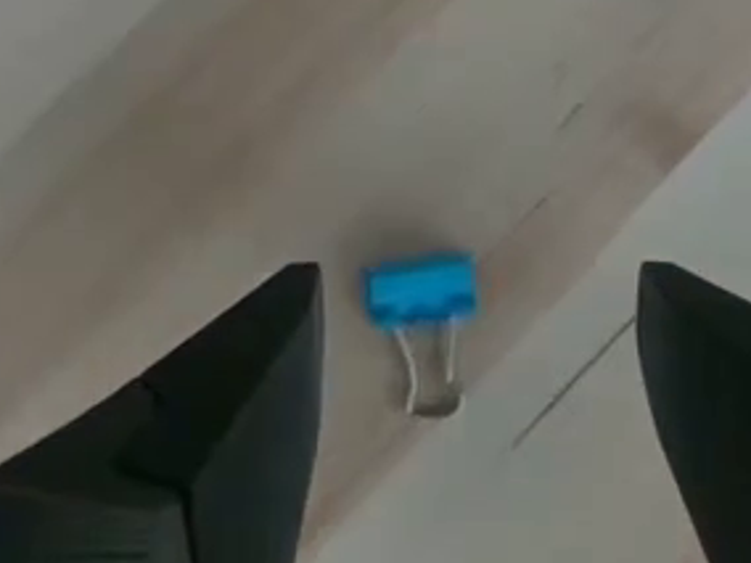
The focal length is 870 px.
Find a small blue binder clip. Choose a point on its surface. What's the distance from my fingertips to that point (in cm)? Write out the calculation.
Where the fingertips would meet: at (502, 301), depth ≈ 10.9 cm
Small blue binder clip: at (419, 289), depth ≈ 12.9 cm
Ahead = object depth - fingertip depth = 12.9 - 10.9 = 2.0 cm
Right of the fingertips ≈ -1.0 cm
Down from the fingertips ≈ 0.2 cm
Total distance = √(ahead² + right² + down²) = √(2.0² + (-1.0)² + 0.2²) = 2.2 cm
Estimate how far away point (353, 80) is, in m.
0.135
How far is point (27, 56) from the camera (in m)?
0.127
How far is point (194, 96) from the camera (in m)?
0.131
